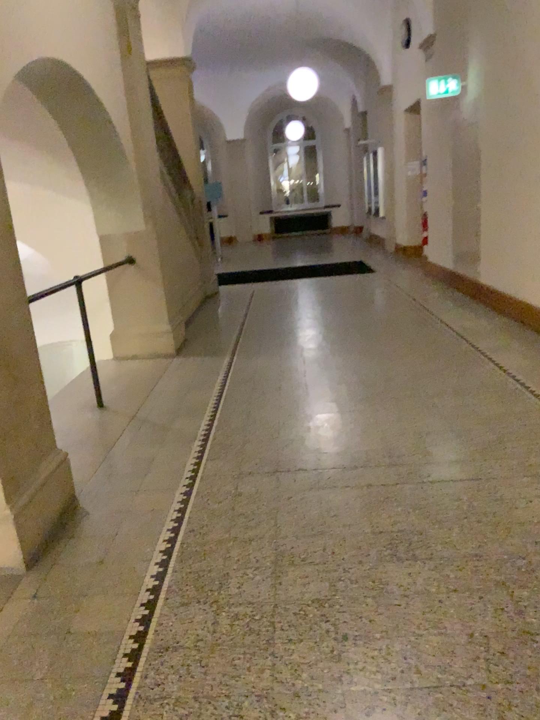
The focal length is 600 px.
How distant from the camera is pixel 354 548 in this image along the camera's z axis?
2.32 metres

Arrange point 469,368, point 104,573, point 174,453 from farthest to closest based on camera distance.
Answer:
point 469,368
point 174,453
point 104,573

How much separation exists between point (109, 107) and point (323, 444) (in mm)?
3146

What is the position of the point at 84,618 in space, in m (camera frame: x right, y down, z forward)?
(-0.63, 0.91, 2.04)

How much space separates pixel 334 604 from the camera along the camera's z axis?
202 centimetres

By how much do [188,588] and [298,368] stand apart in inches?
104

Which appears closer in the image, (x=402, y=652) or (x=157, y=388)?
(x=402, y=652)

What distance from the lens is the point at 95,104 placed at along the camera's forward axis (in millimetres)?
4469

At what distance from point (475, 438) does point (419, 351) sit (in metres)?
1.73

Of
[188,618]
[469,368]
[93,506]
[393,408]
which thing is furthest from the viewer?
[469,368]

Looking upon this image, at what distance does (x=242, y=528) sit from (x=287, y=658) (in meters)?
0.76

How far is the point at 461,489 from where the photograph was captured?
2.69 m

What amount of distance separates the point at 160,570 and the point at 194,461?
0.98 metres

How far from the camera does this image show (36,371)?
260 cm

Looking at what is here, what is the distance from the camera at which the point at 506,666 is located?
1.71 metres

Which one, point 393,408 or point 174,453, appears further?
point 393,408

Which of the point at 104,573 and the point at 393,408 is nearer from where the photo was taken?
the point at 104,573

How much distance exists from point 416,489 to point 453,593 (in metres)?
0.73

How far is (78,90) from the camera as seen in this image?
13.8 ft

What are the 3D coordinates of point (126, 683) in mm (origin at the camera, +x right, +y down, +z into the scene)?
(-420, 980, 1761)

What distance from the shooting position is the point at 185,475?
3070 millimetres

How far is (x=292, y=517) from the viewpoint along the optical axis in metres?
2.58

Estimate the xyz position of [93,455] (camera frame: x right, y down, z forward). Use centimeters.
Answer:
(-99, 58, 334)
